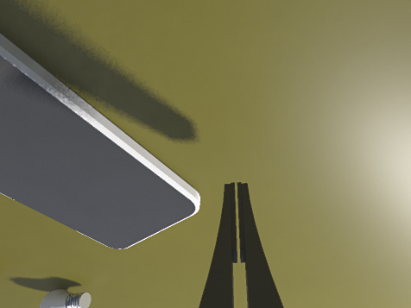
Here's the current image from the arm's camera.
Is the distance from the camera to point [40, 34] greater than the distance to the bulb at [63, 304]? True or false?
False
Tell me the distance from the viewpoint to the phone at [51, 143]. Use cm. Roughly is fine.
I'd estimate 11 cm.
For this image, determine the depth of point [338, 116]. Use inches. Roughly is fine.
Its depth is about 4 in.
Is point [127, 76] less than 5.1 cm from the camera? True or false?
False
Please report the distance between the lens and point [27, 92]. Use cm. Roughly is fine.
It's about 10 cm away.
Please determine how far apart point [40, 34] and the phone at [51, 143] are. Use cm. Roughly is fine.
approx 4 cm
